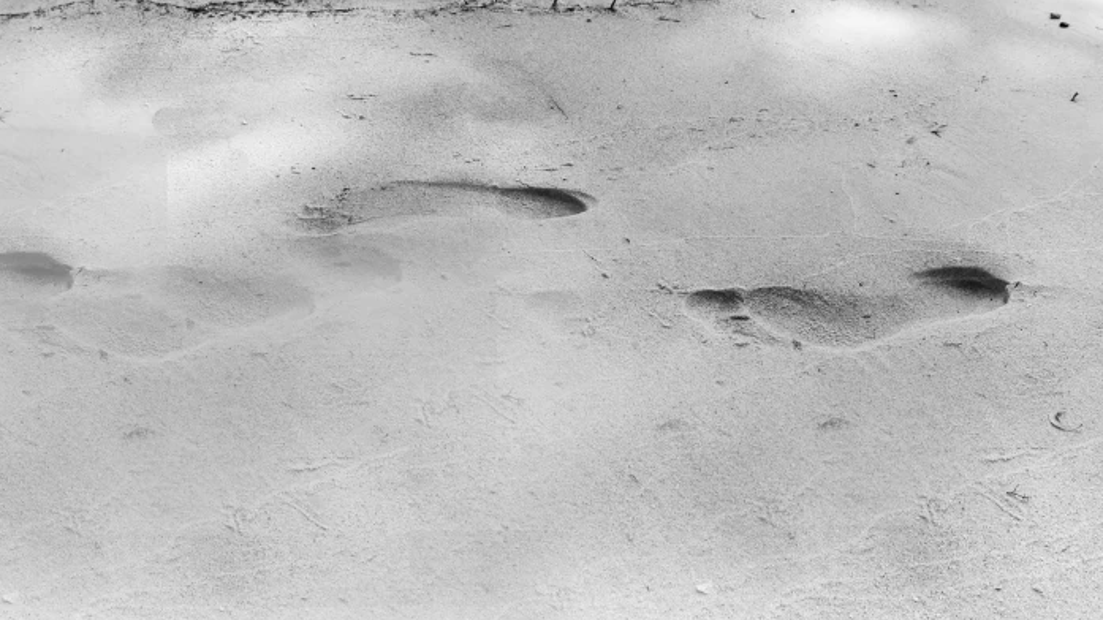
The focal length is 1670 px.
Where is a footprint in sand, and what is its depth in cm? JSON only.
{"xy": [853, 307], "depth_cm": 134.3}
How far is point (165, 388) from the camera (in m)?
1.280
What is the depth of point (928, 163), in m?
1.492
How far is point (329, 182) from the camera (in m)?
1.469
